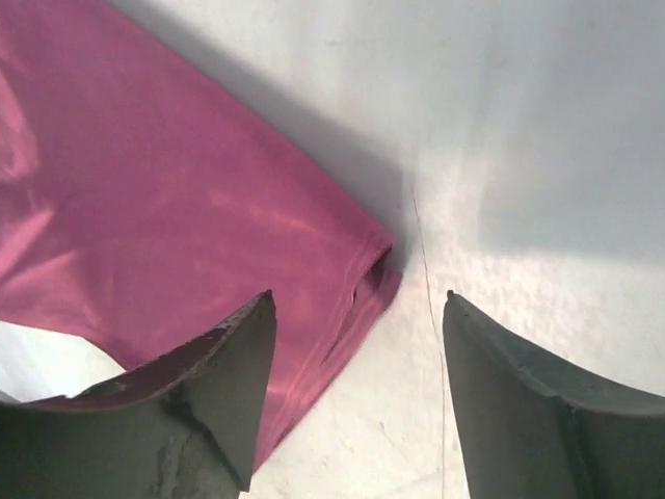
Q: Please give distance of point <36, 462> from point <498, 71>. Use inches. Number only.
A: 5.2
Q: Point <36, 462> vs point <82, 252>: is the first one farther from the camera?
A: No
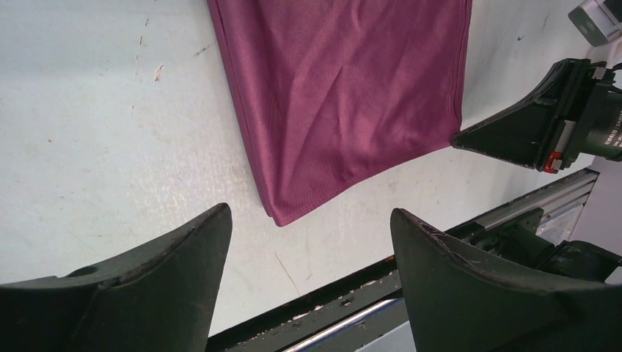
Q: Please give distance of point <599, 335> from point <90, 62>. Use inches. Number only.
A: 9.2
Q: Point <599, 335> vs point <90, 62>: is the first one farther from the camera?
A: No
